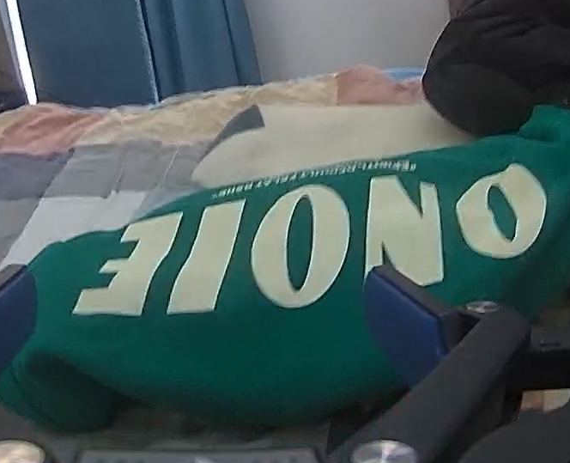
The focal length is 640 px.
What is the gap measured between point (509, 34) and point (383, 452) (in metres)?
0.667

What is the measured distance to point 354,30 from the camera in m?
2.670

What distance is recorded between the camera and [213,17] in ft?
8.368

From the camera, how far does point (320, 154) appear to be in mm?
725

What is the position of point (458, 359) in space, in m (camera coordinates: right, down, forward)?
(0.024, 0.018, 0.084)

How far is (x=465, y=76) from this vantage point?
2.079 feet

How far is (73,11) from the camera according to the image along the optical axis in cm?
170.7

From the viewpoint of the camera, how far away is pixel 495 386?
3.15 inches

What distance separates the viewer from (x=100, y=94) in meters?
1.828

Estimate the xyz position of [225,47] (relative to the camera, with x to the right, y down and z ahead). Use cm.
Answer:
(-24.6, -77.3, 260.8)

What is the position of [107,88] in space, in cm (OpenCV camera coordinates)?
(-52.6, -42.3, 181.6)

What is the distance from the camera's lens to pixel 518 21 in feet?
2.139

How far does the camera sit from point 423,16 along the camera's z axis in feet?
8.667
